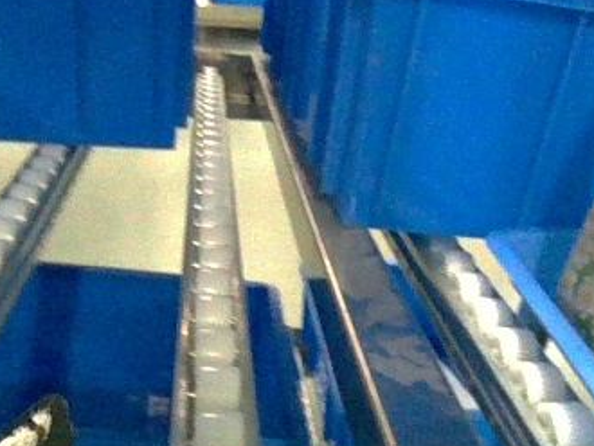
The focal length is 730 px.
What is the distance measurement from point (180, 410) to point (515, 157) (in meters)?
0.272

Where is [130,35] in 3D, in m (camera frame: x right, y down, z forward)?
(-0.150, -0.171, 0.668)

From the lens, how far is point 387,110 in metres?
0.452

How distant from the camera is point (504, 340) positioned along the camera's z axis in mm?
412

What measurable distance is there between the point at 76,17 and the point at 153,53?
7.3 centimetres

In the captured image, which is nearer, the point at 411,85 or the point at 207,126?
the point at 411,85

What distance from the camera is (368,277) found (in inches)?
16.51

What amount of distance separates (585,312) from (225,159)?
400mm

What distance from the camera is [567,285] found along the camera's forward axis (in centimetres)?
43.1

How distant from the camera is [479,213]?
48.8 centimetres

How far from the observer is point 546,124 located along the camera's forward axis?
46.5cm

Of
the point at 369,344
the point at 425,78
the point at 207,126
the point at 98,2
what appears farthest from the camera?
the point at 207,126

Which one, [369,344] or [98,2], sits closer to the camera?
[369,344]

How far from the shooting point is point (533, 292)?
40.7 centimetres

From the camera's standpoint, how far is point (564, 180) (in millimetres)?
486

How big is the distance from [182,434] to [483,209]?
0.260 meters

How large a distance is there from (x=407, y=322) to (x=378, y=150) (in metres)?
0.133

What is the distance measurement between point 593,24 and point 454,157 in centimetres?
11.4

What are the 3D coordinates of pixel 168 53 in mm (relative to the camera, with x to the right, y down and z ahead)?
(-119, -158, 682)

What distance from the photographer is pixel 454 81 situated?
1.465 ft

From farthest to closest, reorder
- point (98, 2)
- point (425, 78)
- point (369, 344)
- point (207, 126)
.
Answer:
point (207, 126)
point (98, 2)
point (425, 78)
point (369, 344)

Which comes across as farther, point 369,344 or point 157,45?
point 157,45

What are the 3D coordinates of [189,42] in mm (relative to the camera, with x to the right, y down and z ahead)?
(-99, -168, 681)
